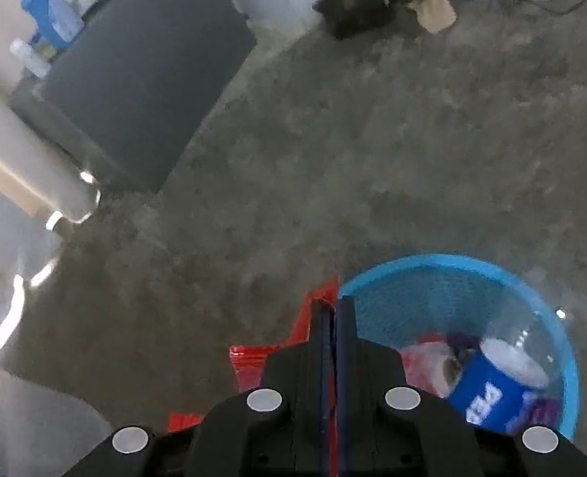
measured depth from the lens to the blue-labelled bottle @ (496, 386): 239 millimetres
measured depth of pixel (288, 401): 80 millimetres
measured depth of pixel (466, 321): 389 millimetres
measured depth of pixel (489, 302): 337 millimetres
